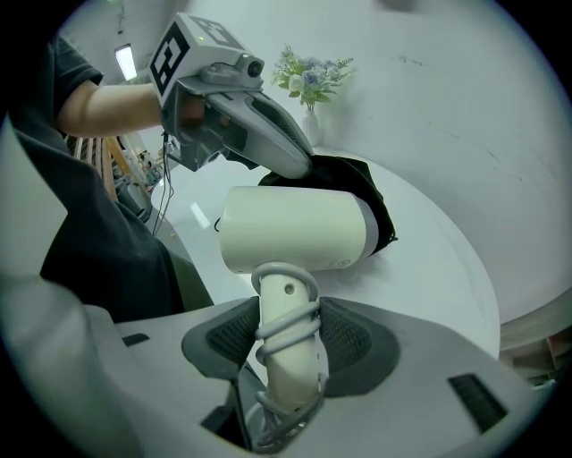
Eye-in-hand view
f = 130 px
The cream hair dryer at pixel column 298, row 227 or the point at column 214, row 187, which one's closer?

The cream hair dryer at pixel column 298, row 227 is closest.

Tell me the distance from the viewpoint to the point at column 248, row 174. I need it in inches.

13.8 in from the camera.

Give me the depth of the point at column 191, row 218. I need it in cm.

About 25.9 cm from the camera.

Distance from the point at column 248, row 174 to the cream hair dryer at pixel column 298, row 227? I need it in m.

It's about 0.314 m.

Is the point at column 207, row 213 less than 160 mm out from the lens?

no

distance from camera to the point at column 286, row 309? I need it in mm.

Its depth is about 90 mm.

